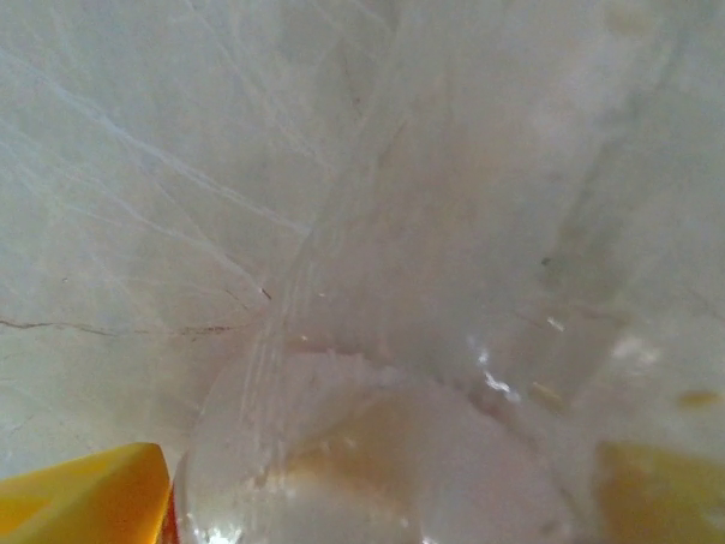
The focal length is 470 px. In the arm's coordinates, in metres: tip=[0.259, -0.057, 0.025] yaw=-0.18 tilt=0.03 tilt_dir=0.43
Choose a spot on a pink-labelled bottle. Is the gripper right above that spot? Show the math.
Pink-labelled bottle: pixel (484, 317)
Going straight down, the gripper lands at: (381, 468)
Offset right in the picture ≈ 0.020 m
Offset up in the picture ≈ 0.028 m
Picture right, in the arm's axes = (cos(yaw), sin(yaw)) = (cos(-0.18), sin(-0.18)) = (0.984, -0.179)
Picture up, in the arm's axes = (-sin(yaw), cos(yaw)) = (0.179, 0.984)
Move = offset right × picture right + offset up × picture up = 0.020 × (0.984, -0.179) + 0.028 × (0.179, 0.984) = (0.025, 0.024) m
New position = tip + move = (0.259, -0.057) + (0.025, 0.024) = (0.284, -0.033) m
Length of the move = √(0.025² + 0.024²) = 0.035 m
Lined up (within 0.02 m)? 0.035 ≥ 0.02, so no
